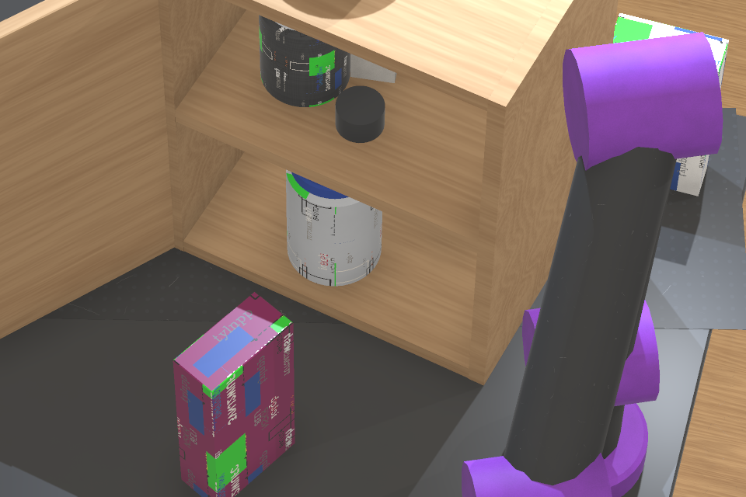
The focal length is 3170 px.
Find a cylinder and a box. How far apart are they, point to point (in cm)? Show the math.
Cylinder: at (360, 114), depth ~ 257.0 cm
Box: at (235, 398), depth ~ 251.0 cm
Gap in the image plane ~ 24.8 cm
Depth gap = 257.0 - 251.0 = 6.0 cm
Distance = sqrt(gap in the image plane**2 + depth gap**2) = sqrt(24.8**2 + 6.0**2) = 25.5 cm
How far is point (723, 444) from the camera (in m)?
3.64
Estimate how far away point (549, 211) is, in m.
2.65
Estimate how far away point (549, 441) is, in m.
2.19
